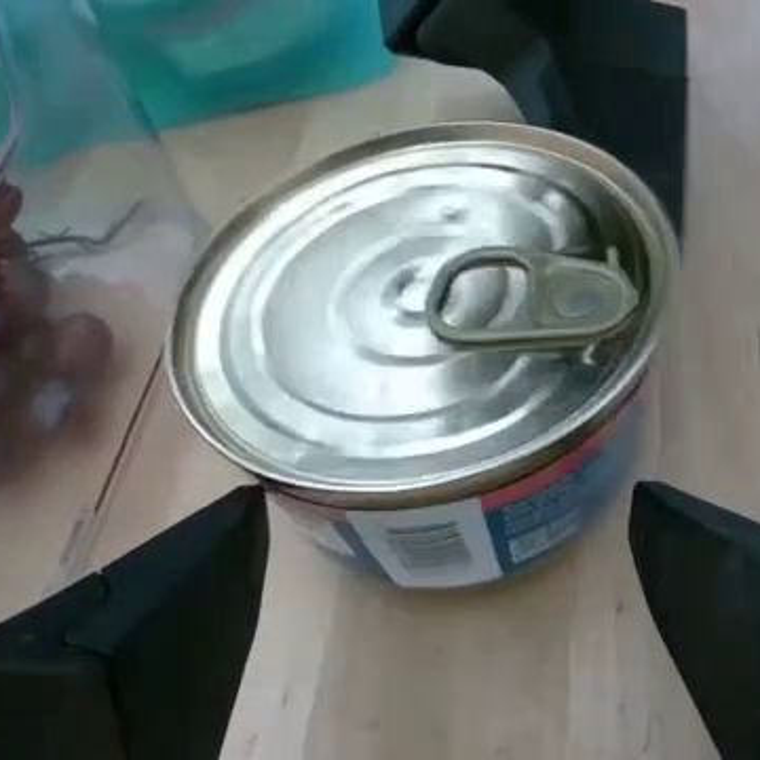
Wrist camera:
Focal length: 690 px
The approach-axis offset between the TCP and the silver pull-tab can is 0.4in.
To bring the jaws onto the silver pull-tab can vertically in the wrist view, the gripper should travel 0.9in up.
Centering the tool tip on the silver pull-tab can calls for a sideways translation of 0.1in left.
